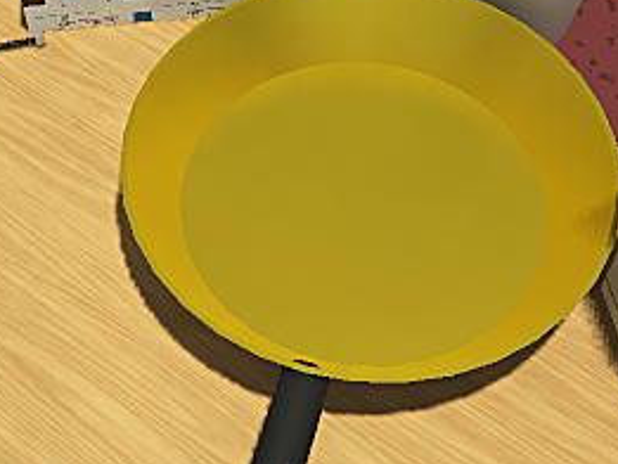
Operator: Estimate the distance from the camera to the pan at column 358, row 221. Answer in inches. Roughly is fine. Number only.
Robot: 23
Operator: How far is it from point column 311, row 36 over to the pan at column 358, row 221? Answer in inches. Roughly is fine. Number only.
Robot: 5
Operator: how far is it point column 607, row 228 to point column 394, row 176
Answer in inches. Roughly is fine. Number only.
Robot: 4
